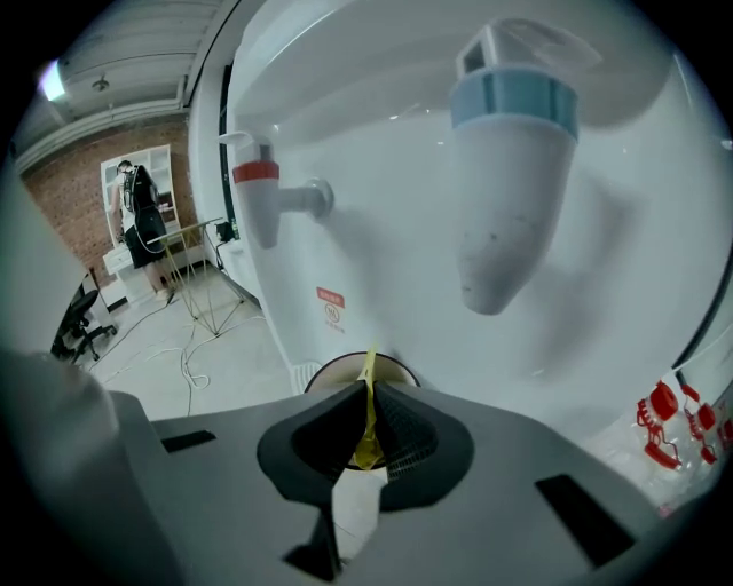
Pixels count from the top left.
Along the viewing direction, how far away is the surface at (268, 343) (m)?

0.99

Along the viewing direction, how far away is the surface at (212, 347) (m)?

0.94

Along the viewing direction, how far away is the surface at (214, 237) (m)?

1.71

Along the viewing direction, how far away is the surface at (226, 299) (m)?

1.44

